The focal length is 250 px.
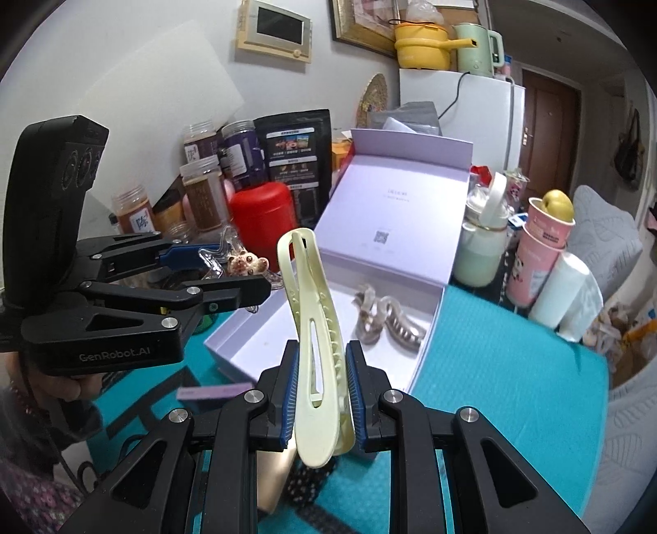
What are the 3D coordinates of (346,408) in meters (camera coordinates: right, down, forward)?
(0.009, 0.050, 0.090)

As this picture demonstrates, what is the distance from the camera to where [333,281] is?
41.6cm

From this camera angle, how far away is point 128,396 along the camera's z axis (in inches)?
10.08

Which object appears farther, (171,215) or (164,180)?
(171,215)

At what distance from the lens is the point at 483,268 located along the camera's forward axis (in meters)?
0.356

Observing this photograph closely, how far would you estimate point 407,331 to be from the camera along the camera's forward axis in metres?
0.294

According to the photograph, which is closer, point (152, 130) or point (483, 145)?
point (152, 130)

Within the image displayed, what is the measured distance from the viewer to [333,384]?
0.092m

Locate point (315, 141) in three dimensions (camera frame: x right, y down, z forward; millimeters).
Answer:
(-15, -248, 402)

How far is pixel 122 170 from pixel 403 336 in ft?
1.592

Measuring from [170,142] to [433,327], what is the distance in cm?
48.4

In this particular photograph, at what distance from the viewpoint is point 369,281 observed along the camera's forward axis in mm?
374

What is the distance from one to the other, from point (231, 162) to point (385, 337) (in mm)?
365

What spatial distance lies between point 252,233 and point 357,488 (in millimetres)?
365

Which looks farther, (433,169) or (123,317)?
(433,169)

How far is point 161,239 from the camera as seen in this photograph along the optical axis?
0.508 ft

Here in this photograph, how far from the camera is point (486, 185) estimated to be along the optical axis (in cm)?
61.5
